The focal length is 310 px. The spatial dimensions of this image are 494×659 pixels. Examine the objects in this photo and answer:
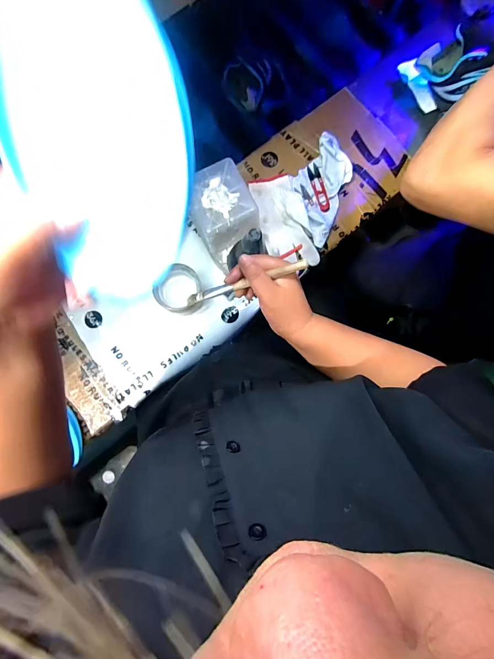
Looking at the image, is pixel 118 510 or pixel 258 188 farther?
pixel 258 188

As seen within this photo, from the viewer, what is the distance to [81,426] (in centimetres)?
56.6

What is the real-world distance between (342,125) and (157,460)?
70.4cm

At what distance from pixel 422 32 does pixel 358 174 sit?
0.391 metres

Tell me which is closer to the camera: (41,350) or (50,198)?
(50,198)

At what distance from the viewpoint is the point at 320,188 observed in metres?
0.610

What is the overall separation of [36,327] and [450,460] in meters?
0.311

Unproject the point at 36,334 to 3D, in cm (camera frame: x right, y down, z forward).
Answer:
(-15.4, 0.3, 22.9)

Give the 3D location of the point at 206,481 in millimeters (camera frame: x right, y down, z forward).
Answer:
(-32, 120, 250)

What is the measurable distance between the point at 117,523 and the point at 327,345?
277 mm

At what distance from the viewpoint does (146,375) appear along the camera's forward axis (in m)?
0.574

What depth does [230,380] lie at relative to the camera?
409mm

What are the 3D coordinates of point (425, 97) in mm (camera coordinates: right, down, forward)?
(368, -476, 647)

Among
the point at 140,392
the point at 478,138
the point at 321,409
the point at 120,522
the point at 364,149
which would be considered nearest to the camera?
the point at 120,522

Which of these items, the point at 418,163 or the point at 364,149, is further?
the point at 364,149

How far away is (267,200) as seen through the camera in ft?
1.972

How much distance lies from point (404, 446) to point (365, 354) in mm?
166

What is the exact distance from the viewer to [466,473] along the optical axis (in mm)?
215

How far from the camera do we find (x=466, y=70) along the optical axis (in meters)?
0.541

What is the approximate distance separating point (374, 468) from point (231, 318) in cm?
39.6

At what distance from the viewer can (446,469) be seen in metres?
0.219

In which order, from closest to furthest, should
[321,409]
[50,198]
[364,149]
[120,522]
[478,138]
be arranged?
[50,198] < [120,522] < [321,409] < [478,138] < [364,149]

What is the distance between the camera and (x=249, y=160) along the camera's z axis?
2.072 ft
